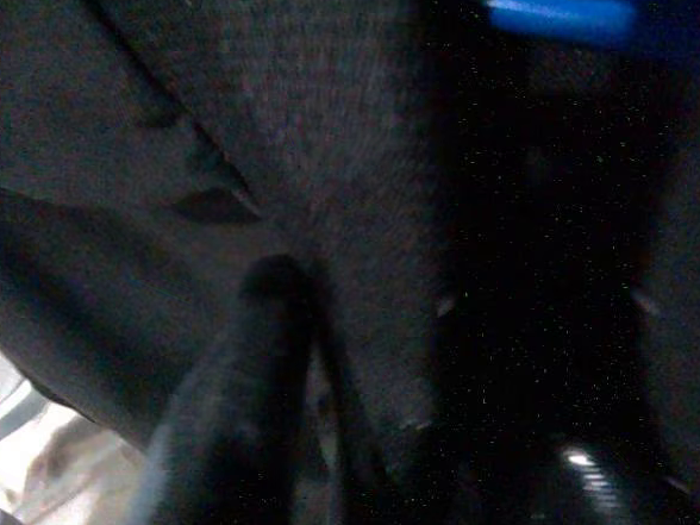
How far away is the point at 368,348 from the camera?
7.2 cm

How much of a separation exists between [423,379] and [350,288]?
1.6cm

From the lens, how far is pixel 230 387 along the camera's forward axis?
6.1cm

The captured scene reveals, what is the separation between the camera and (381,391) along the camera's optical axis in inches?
2.84

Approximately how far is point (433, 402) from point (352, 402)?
1.3 centimetres

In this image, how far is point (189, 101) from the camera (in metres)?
0.069

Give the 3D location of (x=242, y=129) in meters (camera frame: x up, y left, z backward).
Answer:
(0.018, 0.014, -0.065)

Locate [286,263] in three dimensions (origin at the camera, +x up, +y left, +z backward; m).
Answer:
(0.000, 0.011, -0.083)

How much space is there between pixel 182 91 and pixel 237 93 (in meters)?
0.013

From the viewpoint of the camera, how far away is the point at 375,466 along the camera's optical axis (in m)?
0.075

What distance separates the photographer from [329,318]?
0.075 meters

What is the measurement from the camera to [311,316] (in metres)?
0.077

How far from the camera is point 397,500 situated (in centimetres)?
7.3

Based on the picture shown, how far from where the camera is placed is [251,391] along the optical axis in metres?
0.062

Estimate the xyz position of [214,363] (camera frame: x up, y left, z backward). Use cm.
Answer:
(-1.3, 1.8, -6.4)

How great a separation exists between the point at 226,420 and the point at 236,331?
0.015 m
